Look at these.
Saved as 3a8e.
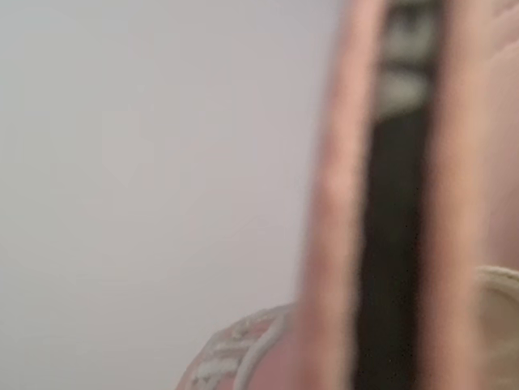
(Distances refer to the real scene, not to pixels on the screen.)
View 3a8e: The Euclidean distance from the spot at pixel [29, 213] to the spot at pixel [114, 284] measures 10 cm.
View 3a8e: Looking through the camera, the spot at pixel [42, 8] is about 46 cm away.
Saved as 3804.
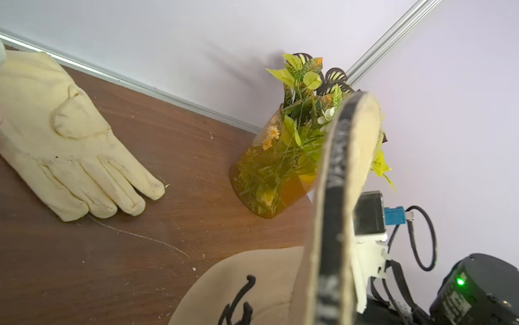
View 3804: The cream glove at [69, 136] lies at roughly 36 cm from the camera.
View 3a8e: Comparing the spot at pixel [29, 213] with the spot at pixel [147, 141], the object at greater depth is the spot at pixel [147, 141].
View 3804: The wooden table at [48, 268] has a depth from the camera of 27 cm.
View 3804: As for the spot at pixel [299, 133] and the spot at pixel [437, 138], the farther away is the spot at pixel [437, 138].
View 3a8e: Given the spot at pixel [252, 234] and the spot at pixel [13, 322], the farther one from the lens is the spot at pixel [252, 234].
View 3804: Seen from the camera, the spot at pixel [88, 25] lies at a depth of 44 cm.
